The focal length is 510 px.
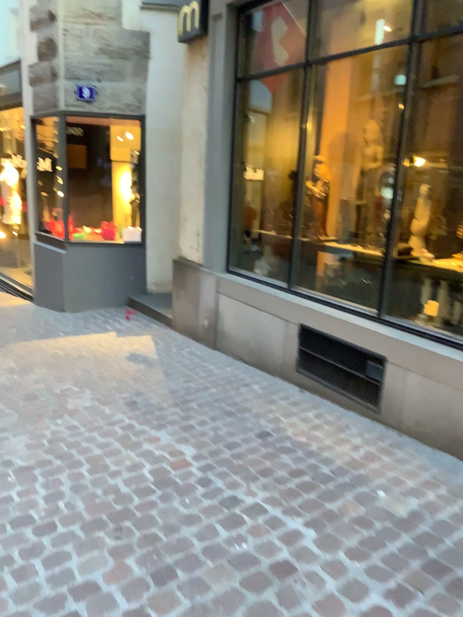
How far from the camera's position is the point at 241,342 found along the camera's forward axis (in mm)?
4066

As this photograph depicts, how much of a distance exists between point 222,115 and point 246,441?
8.43 feet

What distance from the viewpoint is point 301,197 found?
13.4 feet

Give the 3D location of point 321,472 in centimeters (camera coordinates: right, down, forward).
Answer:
(42, 79, 239)

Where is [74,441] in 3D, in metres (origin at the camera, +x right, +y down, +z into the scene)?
(-0.83, 0.75, 2.75)

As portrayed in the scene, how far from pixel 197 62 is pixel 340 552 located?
395 centimetres

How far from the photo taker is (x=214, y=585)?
5.54 ft

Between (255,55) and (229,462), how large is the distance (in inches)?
119

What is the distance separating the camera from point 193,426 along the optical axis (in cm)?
292

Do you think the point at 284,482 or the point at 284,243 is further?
the point at 284,243

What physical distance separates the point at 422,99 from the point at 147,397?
3.25m

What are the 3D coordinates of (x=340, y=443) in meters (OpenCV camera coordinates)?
(0.57, 0.74, 2.68)

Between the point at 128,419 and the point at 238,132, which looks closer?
the point at 128,419

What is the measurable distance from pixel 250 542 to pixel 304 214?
2709mm

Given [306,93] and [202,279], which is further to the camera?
[202,279]

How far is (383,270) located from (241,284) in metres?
1.34

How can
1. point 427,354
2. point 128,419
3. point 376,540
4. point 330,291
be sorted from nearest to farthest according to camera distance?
point 376,540
point 427,354
point 128,419
point 330,291

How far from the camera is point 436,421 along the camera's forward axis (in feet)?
8.46

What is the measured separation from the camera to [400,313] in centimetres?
302

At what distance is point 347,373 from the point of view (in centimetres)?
311

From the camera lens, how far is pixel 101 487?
2289mm

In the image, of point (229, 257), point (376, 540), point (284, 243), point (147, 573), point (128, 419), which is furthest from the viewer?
point (229, 257)

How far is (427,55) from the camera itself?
4.10m
